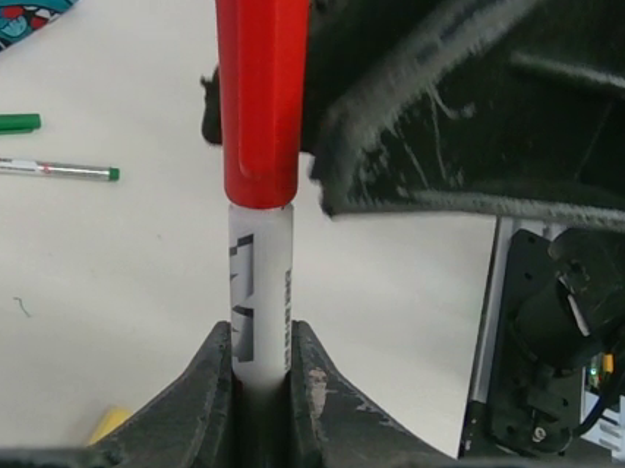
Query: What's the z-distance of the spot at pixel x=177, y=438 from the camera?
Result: Maybe 0.080 m.
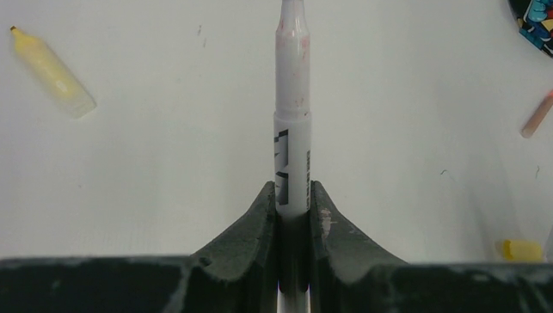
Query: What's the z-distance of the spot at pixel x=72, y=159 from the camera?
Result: Maybe 0.331 m.
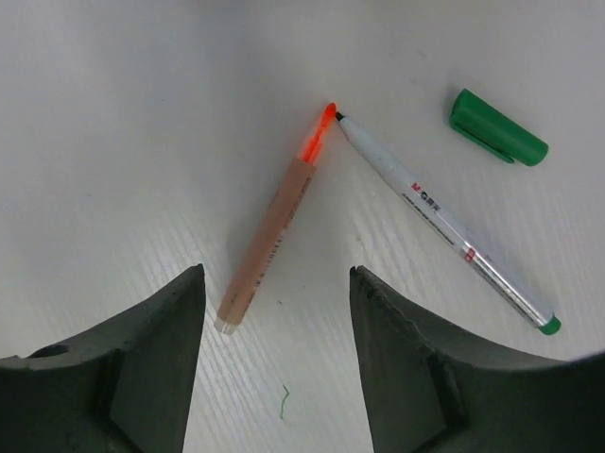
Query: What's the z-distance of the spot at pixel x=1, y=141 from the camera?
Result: Maybe 0.167 m.
